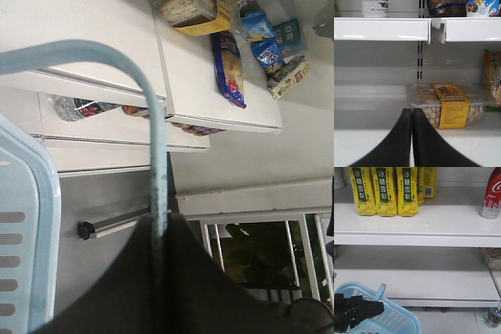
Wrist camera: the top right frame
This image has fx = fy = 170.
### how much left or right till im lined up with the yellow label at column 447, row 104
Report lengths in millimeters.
right 92 mm

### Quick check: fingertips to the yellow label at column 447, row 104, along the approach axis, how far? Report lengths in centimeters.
28.3 cm

